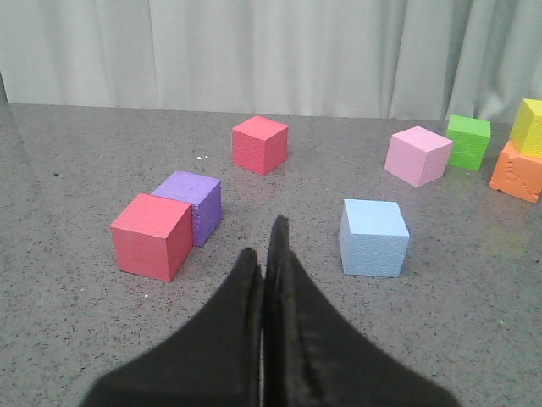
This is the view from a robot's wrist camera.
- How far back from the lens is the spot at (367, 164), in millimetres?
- 657 mm
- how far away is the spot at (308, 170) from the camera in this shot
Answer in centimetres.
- 63.3 cm
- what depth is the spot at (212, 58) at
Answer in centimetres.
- 75.7 cm
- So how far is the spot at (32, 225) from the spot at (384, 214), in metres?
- 0.413 m
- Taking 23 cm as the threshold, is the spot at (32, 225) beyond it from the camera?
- Yes
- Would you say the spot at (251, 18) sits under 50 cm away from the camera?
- No
